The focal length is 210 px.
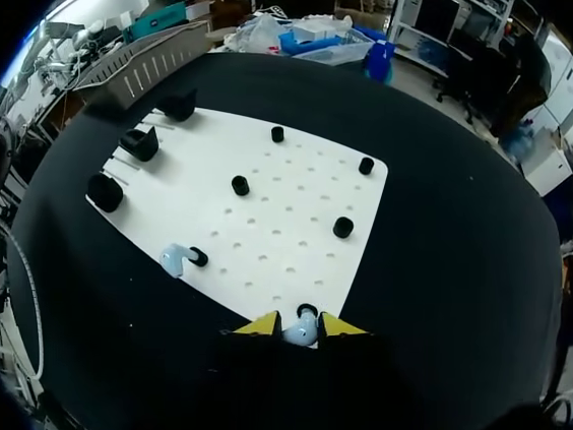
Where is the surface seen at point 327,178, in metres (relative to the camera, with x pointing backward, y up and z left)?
(-0.166, 0.029, -0.032)

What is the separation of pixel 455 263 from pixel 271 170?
0.581 ft

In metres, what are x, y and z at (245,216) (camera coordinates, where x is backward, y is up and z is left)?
(-0.153, -0.001, 0.030)

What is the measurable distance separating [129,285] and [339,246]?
0.576ft

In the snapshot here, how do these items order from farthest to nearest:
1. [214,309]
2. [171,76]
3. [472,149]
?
[171,76], [472,149], [214,309]

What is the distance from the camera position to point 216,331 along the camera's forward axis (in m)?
0.126

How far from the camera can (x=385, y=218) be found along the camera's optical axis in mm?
159

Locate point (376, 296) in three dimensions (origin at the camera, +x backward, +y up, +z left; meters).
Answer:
(-0.133, -0.056, -0.063)

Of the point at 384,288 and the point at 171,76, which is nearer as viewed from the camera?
the point at 384,288

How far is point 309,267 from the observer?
13.6 centimetres

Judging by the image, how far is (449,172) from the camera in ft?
0.598

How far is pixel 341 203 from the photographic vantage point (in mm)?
155

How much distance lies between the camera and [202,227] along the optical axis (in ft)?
0.496

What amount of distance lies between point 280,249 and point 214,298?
56mm

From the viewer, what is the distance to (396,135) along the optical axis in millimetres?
203

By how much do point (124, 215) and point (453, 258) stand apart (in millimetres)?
300

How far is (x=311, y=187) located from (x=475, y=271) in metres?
0.171

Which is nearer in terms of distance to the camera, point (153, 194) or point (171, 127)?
point (153, 194)

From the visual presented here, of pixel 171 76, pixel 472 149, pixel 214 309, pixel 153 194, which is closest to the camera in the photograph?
pixel 214 309

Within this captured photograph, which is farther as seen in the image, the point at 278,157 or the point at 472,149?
the point at 472,149

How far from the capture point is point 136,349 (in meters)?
0.117

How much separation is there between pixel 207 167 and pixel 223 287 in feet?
0.336

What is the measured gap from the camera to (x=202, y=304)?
0.135m
